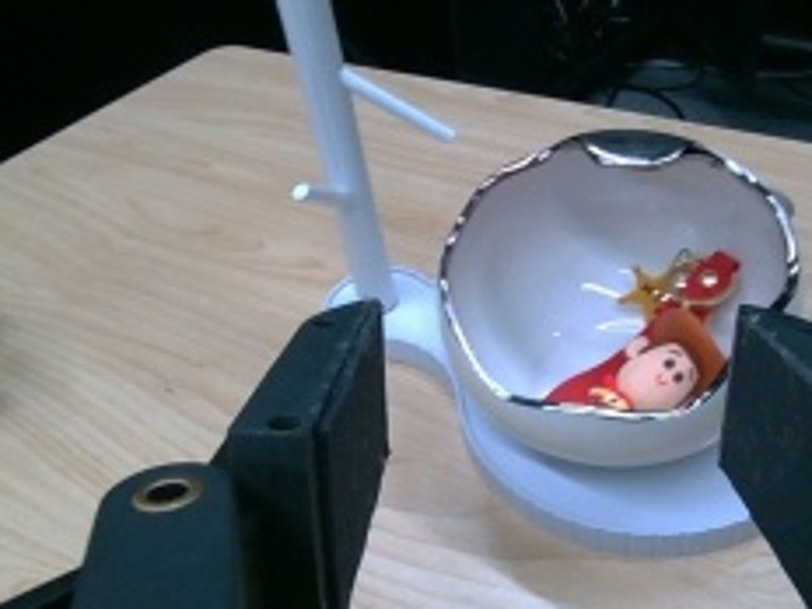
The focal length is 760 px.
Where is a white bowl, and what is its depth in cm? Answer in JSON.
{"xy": [624, 197], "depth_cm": 33.9}
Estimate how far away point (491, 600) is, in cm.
28.5
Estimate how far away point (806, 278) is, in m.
0.398
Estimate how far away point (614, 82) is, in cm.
191.2
